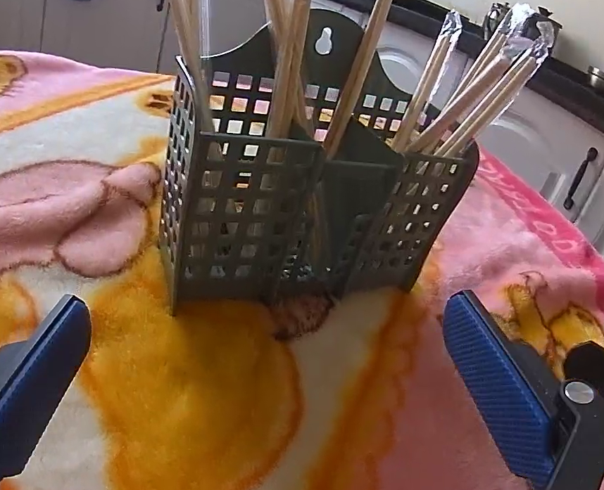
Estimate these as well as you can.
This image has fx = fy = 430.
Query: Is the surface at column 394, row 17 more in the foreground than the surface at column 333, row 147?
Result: no
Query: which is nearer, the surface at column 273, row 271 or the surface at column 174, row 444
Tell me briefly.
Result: The surface at column 174, row 444 is closest.
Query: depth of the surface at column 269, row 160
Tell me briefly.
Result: It's roughly 19.5 cm from the lens.
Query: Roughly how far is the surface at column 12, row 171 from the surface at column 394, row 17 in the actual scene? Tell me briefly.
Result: 100.0 cm or so.
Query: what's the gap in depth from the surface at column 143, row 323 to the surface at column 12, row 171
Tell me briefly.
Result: About 5.8 cm further away.
